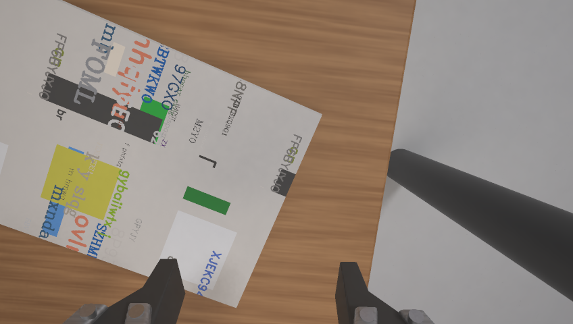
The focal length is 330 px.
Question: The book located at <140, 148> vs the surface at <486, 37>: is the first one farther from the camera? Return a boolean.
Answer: false

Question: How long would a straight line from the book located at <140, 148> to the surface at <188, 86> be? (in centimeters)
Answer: about 4.7cm

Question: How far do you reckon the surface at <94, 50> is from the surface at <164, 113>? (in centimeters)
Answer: about 5.0cm

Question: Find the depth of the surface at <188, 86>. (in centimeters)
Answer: about 18.7cm

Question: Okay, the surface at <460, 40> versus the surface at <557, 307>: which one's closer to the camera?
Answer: the surface at <460, 40>

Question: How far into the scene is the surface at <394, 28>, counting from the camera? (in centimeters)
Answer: about 20.1cm

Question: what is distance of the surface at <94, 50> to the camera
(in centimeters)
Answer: about 18.2cm

